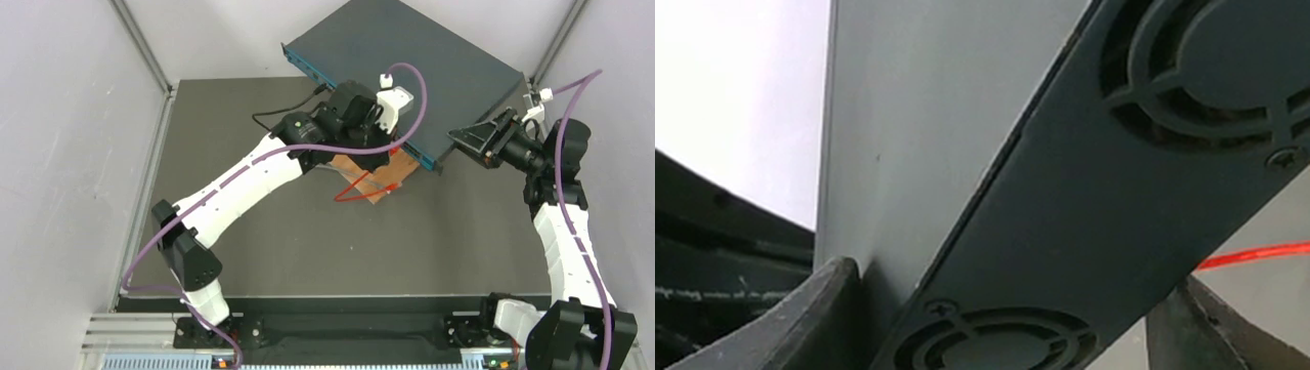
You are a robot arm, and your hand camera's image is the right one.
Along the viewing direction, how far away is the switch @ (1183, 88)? 8.4 centimetres
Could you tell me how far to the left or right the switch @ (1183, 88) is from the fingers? right 2.1 centimetres
